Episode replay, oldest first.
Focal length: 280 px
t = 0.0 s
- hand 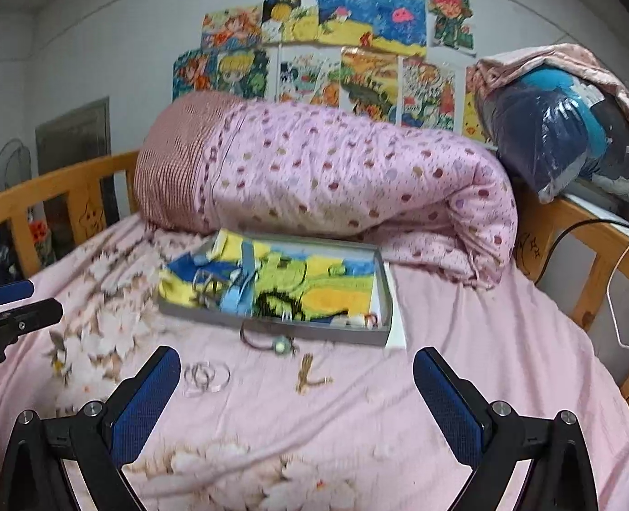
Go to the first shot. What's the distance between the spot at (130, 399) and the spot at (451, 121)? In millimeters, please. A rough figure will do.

1419mm

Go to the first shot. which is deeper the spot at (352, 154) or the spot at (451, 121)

the spot at (451, 121)

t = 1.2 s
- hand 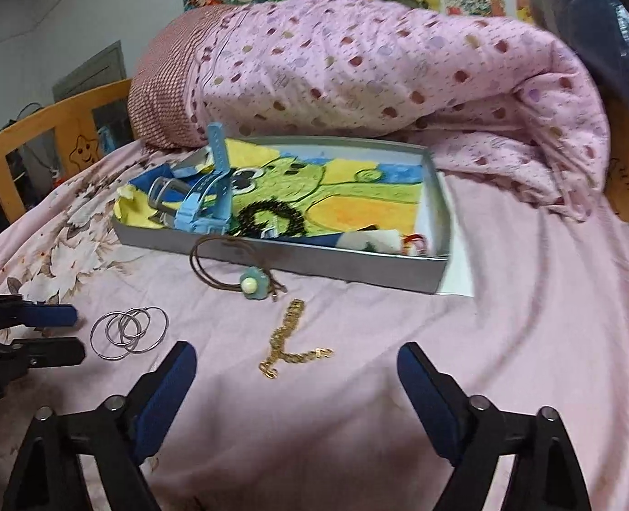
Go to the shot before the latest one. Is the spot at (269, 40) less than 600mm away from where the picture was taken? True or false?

false

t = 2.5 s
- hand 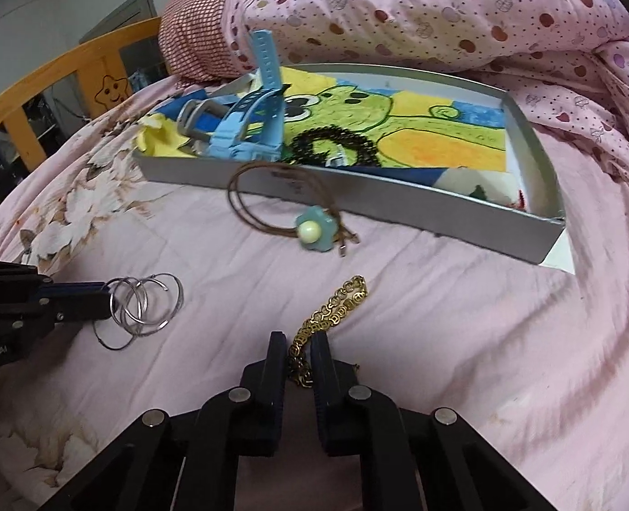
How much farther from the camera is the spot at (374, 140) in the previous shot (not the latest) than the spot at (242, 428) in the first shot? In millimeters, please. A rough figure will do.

137mm

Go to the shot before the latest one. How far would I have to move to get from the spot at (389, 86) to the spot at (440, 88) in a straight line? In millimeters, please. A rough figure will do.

68mm

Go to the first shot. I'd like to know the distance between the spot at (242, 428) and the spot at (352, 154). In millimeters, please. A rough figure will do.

497mm

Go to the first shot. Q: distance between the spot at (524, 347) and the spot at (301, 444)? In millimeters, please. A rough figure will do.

339mm

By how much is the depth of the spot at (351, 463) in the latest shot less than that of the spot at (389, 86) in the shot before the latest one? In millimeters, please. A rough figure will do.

220mm

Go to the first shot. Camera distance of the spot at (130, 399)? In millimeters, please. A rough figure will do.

62mm

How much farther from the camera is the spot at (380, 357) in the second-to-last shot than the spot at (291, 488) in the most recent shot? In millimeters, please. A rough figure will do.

82mm

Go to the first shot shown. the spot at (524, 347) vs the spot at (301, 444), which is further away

the spot at (524, 347)

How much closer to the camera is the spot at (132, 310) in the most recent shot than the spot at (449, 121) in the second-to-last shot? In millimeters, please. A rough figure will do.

222mm

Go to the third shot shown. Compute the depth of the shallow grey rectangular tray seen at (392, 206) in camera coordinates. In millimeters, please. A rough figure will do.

147mm

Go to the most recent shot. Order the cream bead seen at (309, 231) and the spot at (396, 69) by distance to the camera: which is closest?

the cream bead seen at (309, 231)

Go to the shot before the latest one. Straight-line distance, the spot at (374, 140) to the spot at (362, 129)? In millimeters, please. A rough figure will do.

25mm

